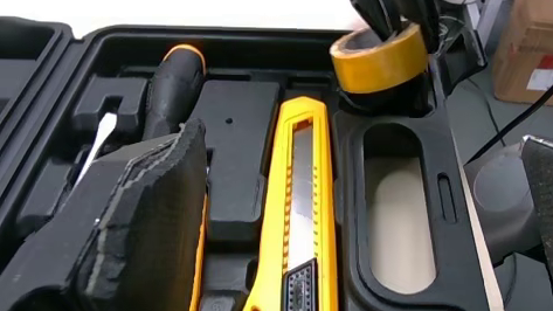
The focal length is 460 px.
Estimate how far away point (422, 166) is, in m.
0.198
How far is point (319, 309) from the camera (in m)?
0.158
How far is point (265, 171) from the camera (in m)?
0.201
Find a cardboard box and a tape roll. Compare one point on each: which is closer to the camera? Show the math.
Cardboard box: at (551, 27), depth ≈ 128.4 cm
Tape roll: at (370, 64), depth ≈ 20.1 cm
Depths: 20.1 < 128.4
Answer: tape roll
